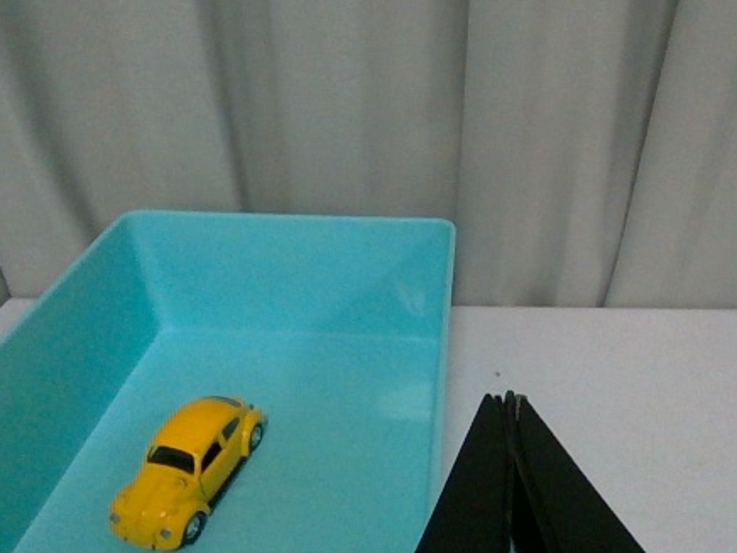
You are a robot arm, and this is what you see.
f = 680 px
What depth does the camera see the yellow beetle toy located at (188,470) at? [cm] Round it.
38 cm

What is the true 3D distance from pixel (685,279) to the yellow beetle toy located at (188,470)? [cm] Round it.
40 cm

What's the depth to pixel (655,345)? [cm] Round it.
51 cm

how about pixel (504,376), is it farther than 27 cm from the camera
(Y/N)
Y

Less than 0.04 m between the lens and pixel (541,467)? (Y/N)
N

